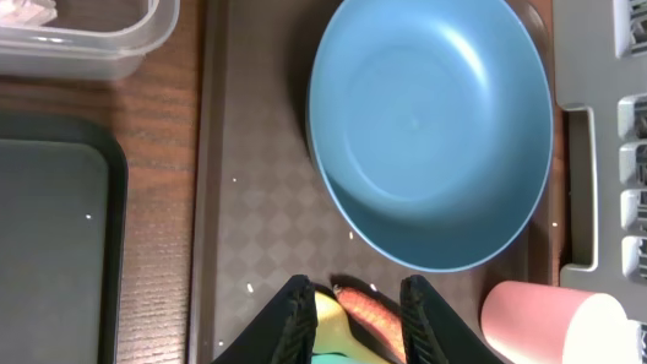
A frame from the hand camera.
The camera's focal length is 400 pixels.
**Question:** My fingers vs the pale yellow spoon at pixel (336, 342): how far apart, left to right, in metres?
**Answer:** 0.01 m to the left.

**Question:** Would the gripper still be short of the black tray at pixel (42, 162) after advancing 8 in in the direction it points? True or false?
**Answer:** False.

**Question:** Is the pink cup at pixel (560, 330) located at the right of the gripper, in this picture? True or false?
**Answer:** True.

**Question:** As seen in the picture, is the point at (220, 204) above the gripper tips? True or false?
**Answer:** True.

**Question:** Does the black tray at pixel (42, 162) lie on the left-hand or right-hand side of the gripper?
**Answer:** Left.

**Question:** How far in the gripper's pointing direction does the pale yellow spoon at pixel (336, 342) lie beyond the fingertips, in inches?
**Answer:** 4 in.

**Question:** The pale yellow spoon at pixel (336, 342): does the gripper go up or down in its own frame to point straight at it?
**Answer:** Down.

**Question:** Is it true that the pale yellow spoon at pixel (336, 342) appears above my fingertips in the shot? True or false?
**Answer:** False.

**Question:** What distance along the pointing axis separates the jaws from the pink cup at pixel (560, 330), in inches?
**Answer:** 4 in.

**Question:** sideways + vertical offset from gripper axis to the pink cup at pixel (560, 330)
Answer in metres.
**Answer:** 0.14 m to the right and 0.14 m down.

